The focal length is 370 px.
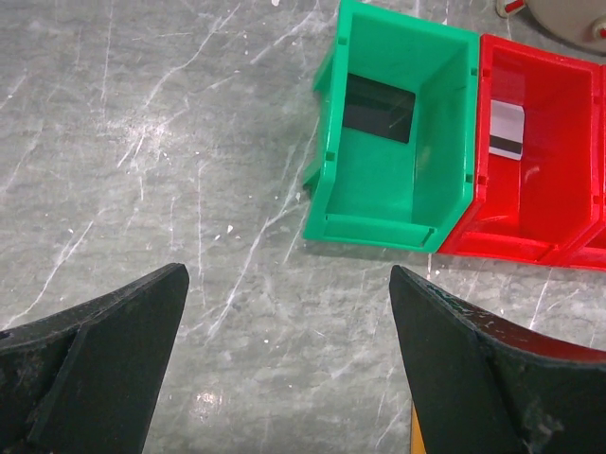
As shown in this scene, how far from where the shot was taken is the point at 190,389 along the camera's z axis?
0.304 metres

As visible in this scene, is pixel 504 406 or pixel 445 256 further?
pixel 445 256

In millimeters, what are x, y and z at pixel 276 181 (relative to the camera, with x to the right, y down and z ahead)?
(-23, -43, 334)

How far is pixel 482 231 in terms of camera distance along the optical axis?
373mm

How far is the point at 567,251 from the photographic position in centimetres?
33.5

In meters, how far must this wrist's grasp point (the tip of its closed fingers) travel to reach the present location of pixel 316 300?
0.189

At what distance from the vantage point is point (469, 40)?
297 millimetres

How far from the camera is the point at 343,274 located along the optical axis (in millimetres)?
339

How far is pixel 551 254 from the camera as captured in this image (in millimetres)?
339

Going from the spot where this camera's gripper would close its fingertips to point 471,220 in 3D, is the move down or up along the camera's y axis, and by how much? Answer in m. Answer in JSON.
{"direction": "up", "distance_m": 0.026}

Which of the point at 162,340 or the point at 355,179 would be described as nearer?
the point at 162,340

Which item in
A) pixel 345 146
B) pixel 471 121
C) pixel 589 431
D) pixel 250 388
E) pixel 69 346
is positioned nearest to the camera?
pixel 589 431

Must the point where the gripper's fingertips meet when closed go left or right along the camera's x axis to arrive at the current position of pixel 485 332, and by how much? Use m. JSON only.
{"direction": "right", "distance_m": 0.039}

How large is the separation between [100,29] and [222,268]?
0.755 ft

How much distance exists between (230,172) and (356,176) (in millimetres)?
116

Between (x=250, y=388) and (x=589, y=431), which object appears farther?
(x=250, y=388)

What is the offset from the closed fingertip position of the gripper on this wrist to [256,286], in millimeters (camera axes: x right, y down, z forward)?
(-41, 30, 173)

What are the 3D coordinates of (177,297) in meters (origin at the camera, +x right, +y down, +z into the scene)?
(-0.047, 0.026, 0.139)

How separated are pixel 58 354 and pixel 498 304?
0.389m

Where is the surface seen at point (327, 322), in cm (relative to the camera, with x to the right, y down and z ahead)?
(2.2, 8.3, 33.2)

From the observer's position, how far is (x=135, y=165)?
0.311 metres

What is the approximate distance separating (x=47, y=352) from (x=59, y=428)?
1.7 centimetres

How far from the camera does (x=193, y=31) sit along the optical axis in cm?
33.1

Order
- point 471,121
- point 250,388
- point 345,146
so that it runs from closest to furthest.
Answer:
point 471,121 → point 250,388 → point 345,146

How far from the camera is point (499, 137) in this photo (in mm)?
380

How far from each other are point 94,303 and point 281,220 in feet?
0.776

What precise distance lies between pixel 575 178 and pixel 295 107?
0.260m
